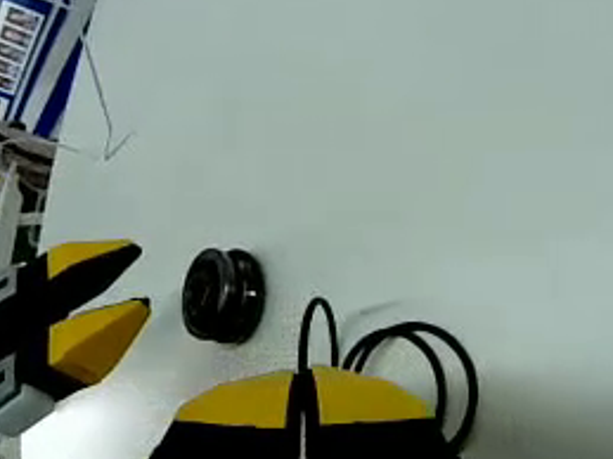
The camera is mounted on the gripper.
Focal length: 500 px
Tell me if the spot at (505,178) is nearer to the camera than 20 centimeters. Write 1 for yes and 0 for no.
1

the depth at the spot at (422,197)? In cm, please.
15.6

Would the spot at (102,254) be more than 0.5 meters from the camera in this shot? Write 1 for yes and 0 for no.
0

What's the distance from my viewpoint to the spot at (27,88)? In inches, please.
117.3

